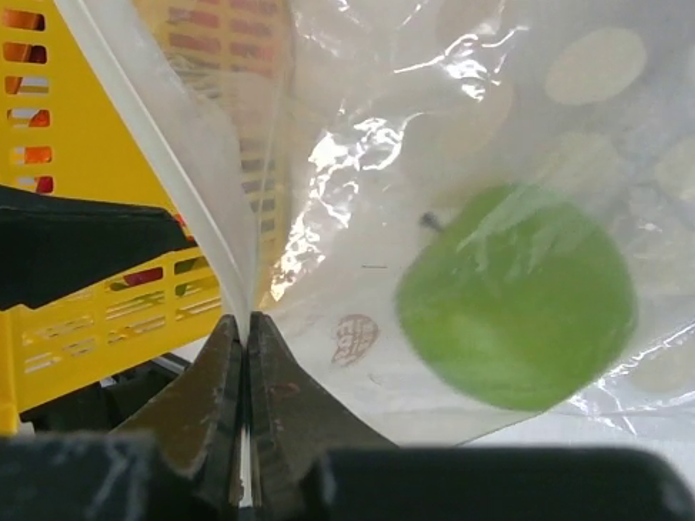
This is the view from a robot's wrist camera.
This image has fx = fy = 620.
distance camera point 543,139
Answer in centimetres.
29.4cm, roughly.
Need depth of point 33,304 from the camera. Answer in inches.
The camera is 8.3in from point 33,304.
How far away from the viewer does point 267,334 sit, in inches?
About 4.9in from the camera.
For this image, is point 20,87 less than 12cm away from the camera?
no
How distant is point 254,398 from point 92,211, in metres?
Estimated: 0.122m.
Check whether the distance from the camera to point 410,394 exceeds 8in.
yes
